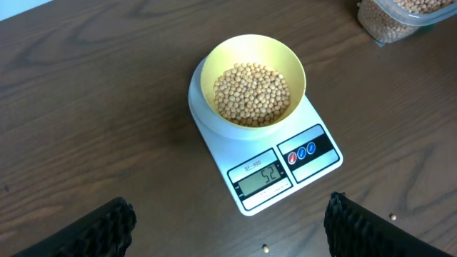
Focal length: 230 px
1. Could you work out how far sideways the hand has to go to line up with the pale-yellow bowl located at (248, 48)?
right 0.9 inches
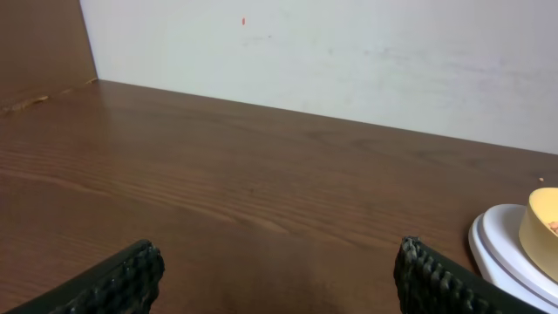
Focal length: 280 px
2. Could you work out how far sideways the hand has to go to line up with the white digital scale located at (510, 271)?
right 8.7 inches
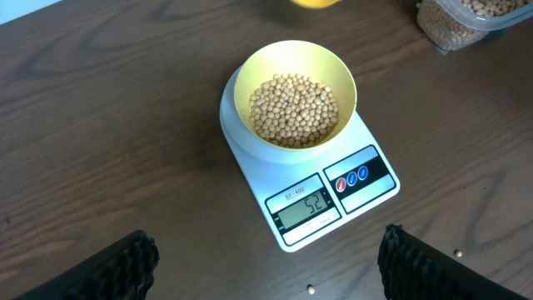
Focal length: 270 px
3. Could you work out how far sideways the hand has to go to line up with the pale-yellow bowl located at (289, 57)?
right 0.9 inches
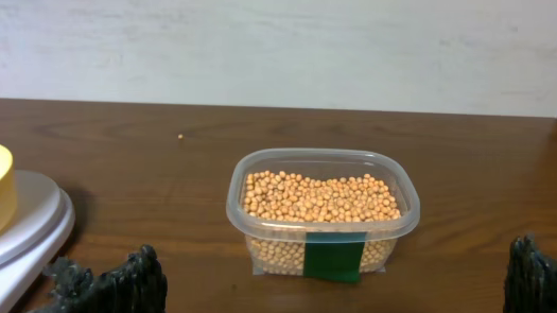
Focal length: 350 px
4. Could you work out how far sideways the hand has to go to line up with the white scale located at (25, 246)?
left 9.3 inches
